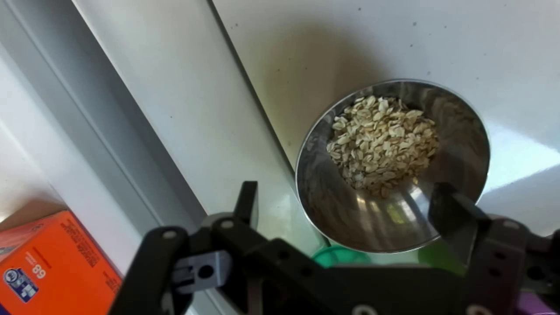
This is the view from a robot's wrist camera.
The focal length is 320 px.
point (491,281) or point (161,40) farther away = point (161,40)
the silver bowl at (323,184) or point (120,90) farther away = point (120,90)
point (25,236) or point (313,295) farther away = point (25,236)
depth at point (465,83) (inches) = 10
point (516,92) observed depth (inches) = 10
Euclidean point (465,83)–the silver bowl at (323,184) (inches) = 5
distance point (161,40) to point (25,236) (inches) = 7
